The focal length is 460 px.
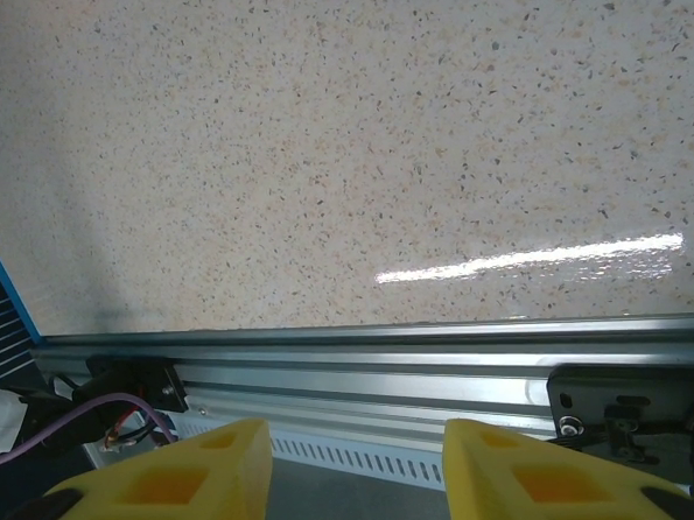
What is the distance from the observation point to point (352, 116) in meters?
0.286

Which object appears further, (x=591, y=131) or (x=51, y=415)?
(x=51, y=415)

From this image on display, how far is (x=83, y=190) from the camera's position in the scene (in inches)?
19.14

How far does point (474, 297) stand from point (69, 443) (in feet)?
1.513

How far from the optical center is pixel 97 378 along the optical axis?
541mm

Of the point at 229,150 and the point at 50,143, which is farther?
the point at 50,143

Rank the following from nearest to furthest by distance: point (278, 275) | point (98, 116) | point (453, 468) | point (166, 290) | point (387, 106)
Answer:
point (453, 468) < point (387, 106) < point (278, 275) < point (98, 116) < point (166, 290)

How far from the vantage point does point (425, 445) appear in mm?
358

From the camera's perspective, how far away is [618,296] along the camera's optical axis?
0.793 ft

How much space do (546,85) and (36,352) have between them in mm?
850

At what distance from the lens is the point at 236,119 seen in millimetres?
336

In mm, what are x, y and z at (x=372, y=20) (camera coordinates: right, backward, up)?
(14, -257, 134)

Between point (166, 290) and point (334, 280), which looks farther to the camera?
point (166, 290)

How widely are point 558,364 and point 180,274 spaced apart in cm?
34.4

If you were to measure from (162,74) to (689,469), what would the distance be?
439 mm

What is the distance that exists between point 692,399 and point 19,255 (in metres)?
0.768

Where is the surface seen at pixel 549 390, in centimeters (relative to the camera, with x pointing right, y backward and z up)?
(12.5, -27.7, -8.0)

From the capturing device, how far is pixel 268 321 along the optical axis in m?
0.403

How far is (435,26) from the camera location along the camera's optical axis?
241mm

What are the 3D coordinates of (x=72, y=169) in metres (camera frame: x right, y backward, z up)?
(-0.289, -0.481, 0.095)

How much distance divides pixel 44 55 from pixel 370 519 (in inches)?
21.33

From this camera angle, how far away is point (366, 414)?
0.382m

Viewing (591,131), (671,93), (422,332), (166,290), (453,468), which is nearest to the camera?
(453,468)
